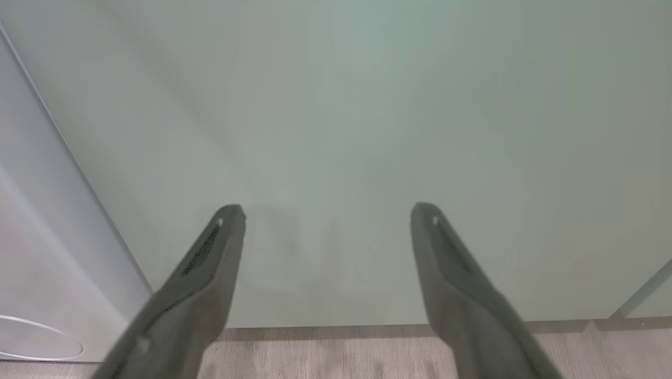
(1) What distance is pixel 638,206 from the camera at, in inches?
Solution: approx. 11.4 inches
(2) the depth at the pale green cabinet at 376,55, in inches? If something is missing from the image, reply "None".
Solution: approx. 7.7 inches
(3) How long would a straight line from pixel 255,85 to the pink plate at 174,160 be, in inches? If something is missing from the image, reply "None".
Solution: None
(4) Please estimate how far pixel 461,147 lies from pixel 429,75. In inches, please.
Solution: approx. 2.1 inches
